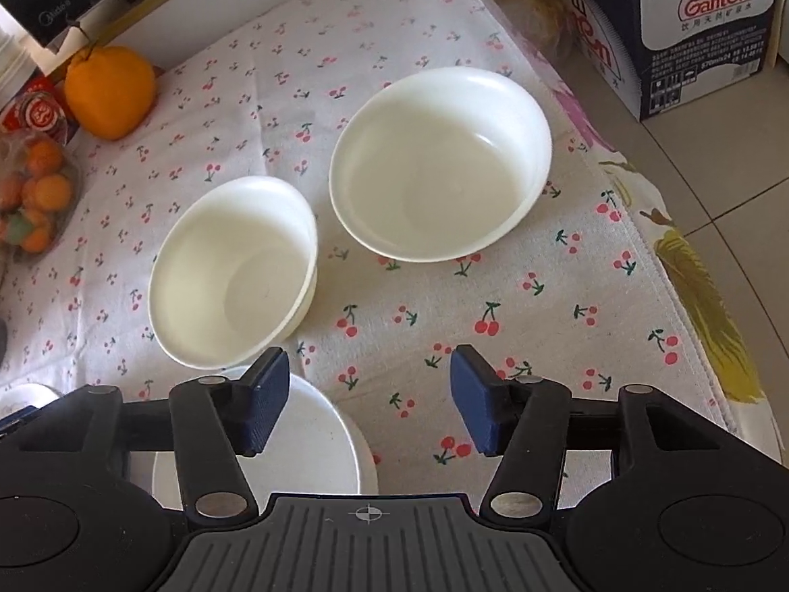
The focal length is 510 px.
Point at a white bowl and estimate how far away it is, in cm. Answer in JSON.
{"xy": [445, 158], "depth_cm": 28.9}
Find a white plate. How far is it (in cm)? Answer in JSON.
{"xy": [318, 451], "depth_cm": 23.9}
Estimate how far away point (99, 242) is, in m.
0.401
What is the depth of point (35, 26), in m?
0.389
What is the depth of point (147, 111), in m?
0.465
